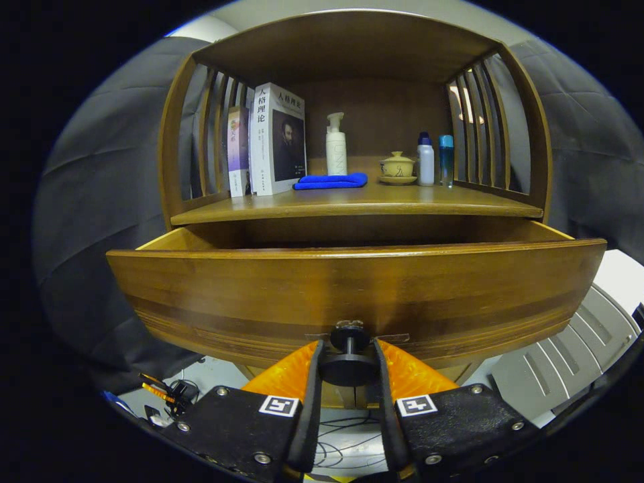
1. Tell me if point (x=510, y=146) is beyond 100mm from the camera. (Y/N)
Y
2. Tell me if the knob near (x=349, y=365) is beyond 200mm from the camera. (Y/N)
N
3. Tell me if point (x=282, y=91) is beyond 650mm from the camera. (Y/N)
N
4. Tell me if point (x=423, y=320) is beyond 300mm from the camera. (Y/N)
N
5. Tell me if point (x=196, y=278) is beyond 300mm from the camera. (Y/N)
N
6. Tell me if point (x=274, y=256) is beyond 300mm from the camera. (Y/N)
N
